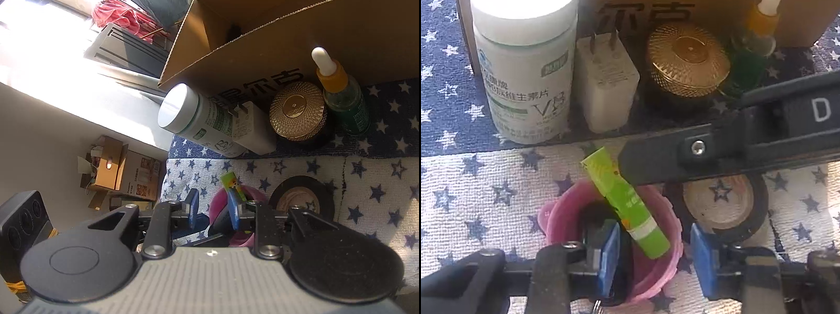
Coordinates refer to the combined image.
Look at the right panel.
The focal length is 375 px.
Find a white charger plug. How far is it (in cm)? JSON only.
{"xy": [605, 81], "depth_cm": 22.2}
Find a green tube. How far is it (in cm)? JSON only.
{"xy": [628, 196], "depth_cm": 19.0}
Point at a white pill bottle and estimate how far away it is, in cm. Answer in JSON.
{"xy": [526, 46], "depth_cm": 16.4}
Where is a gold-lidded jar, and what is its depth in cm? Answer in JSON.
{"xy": [687, 61], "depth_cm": 25.1}
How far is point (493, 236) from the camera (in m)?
0.209
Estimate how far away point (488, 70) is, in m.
0.182
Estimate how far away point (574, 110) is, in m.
0.264
